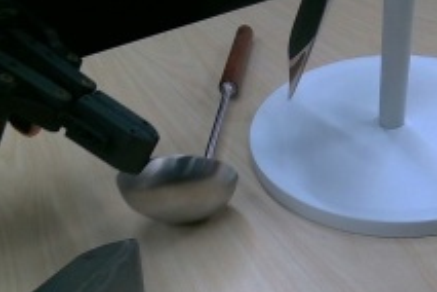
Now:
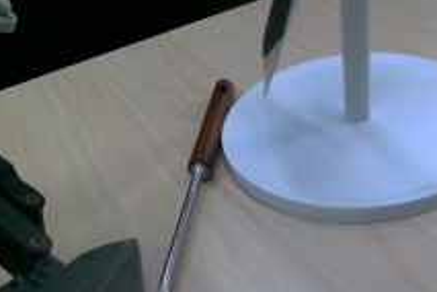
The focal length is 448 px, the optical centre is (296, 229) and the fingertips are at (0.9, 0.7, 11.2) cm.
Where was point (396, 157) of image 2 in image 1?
[432, 169]
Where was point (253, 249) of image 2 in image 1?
[280, 260]
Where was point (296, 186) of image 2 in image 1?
[326, 195]
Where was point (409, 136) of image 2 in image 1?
out of view
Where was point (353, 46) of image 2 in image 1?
[394, 47]
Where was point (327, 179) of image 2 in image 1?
[359, 190]
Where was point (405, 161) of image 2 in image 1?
out of view
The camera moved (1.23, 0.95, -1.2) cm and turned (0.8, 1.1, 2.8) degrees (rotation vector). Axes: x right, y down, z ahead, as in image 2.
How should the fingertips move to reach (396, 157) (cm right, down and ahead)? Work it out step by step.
In image 1: (432, 169)
Lens distortion: small
Without the rotation = (432, 169) rotated by (-0.8, -1.1, -2.8) degrees = (420, 169)
Shift in x = 420 - 396 = 24 px
Pixels from centre = 420 - 296 = 124 px
Depth = (focal length * move right - pixels from centre * move ahead) / shift = (448 * 1.23 - 124 * (-1.2)) / 24 = (551.04 - (-148.8)) / 24 = 699.84 / 24 = 29.2 cm
Right of the camera = (x - centre x) * depth / focal length = (396 - 296) * 29.2 / 448 = 6.5 cm
Down from the camera = (y - centre y) * depth / focal length = (157 - 229) * 29.2 / 448 = -4.7 cm
From the fingertips = (right, down, depth) - fingertips = (6.5, -4.7, 29.2) - (0.9, 0.7, 11.2) = (5.6, -5.4, 18.0) cm
Between the fingers? no
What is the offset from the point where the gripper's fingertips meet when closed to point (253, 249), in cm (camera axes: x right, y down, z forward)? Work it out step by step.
In image 1: (280, 260)
Lens distortion: small
Without the rotation = (280, 260) rotated by (-0.8, -1.1, -2.8) degrees = (273, 267)
Shift in x = 273 - 253 = 20 px
Pixels from centre = 273 - 296 = -23 px
Depth = (focal length * move right - pixels from centre * move ahead) / shift = (448 * 1.23 - (-23) * (-1.2)) / 20 = (551.04 - 27.6) / 20 = 523.44 / 20 = 26.2 cm
Right of the camera = (x - centre x) * depth / focal length = (253 - 296) * 26.2 / 448 = -2.5 cm
Down from the camera = (y - centre y) * depth / focal length = (249 - 229) * 26.2 / 448 = 1.2 cm
From the fingertips = (right, down, depth) - fingertips = (-2.5, 1.2, 26.2) - (0.9, 0.7, 11.2) = (-3.4, 0.5, 15.0) cm
Between the fingers? no
